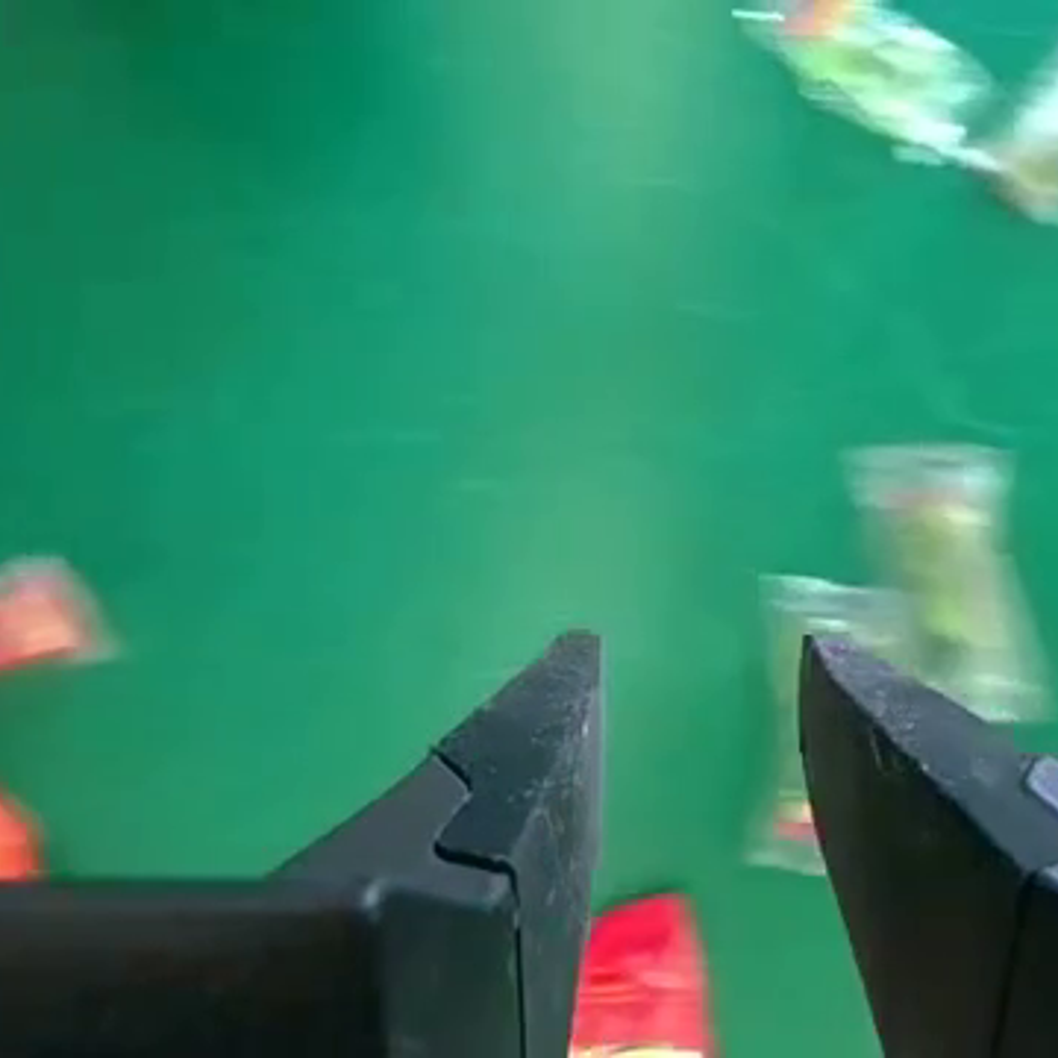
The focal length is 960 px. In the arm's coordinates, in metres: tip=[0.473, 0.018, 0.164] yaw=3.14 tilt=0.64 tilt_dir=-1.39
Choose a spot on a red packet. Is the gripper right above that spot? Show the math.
Red packet: at (642, 1012)
Going straight down, the gripper lands at: (745, 741)
Error right in the picture: about -0.028 m
Error up in the picture: about -0.068 m
Picture right, in the arm's axes = (cos(yaw), sin(yaw)) = (cos(3.14), sin(3.14)) = (-1.000, 0.002)
Picture up, in the arm's axes = (-sin(yaw), cos(yaw)) = (-0.002, -1.000)
Move = error right * picture right + error up * picture up = -0.028 * (-1.000, 0.002) + (-0.068) * (-0.002, -1.000) = (0.028, 0.068) m
Goal = tip + move = (0.473, 0.018) + (0.028, 0.068) = (0.501, 0.086) m
Length of the move = sqrt(0.028^2 + 0.068^2) = 0.074 m
Lined up (within 0.02 m)? 0.074 >= 0.02, so no
